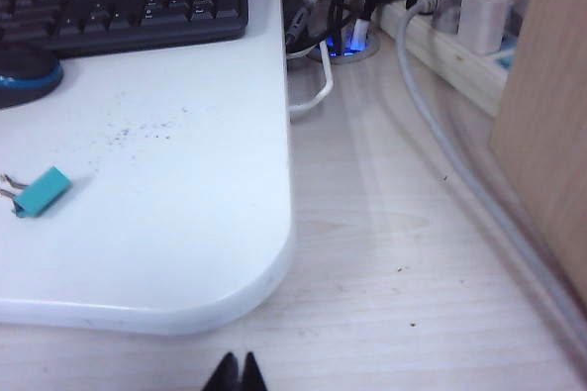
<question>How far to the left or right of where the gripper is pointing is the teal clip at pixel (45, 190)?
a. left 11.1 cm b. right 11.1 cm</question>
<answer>a</answer>
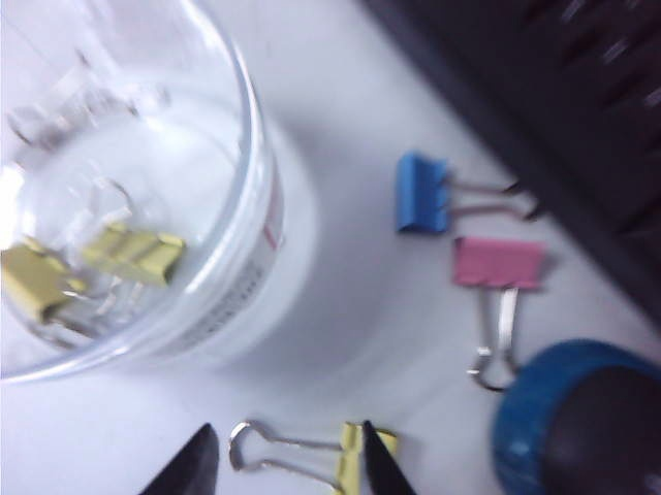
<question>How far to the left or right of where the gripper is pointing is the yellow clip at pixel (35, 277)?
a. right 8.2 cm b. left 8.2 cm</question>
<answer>b</answer>
